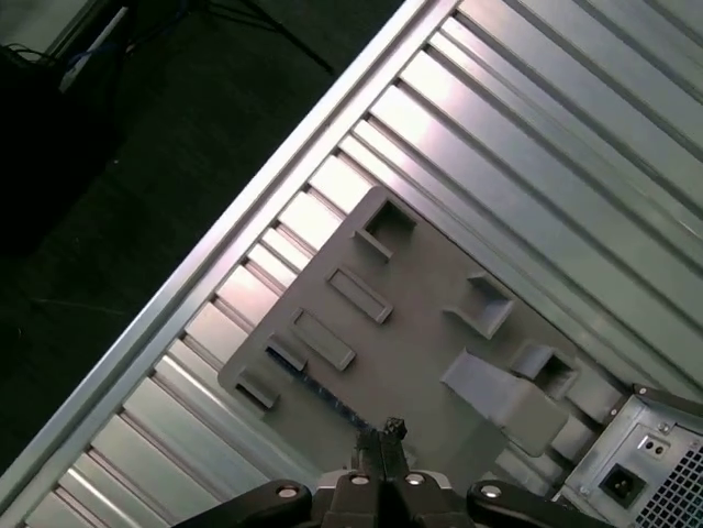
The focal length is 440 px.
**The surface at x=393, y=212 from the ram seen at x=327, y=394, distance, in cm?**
Looks like 15.1 cm.

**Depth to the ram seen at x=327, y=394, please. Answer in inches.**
Around 13.4 in.

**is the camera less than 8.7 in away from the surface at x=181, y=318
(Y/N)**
N

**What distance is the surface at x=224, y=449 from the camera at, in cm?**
35.2 cm from the camera.

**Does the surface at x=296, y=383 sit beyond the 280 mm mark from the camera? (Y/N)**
Y

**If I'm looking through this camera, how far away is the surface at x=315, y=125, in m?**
Maybe 0.363 m.

